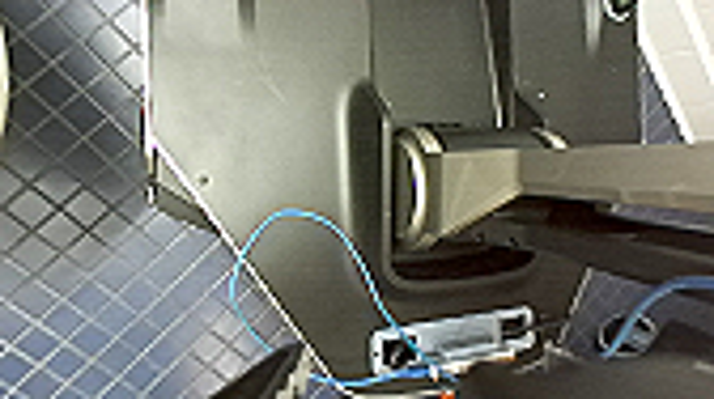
Operator: Report the depth value at the point at (529,231).
Robot: Somewhere near 27.5 centimetres.
Operator: Camera distance of the point at (567,286)?
Robot: Depth: 50.2 centimetres.
Operator: Please report the distance between the lens and the point at (639,159).
Robot: That's 18.9 centimetres.
Operator: What is the distance between the camera and the point at (567,27)?
Robot: About 49.0 centimetres from the camera.
Operator: distance from the point at (354,252) to the point at (376,137)?
Robot: Straight line: 11.9 centimetres.
Operator: Along the viewing direction, how far away is the point at (376,137)?
Robot: Estimated at 38.0 centimetres.
Operator: Quick one: the point at (116,184) nearer the lens than the point at (354,252)? Return a boolean.
Robot: false
Operator: Say how far the point at (567,27) is from the point at (116,184).
Robot: Looks like 70.0 centimetres.
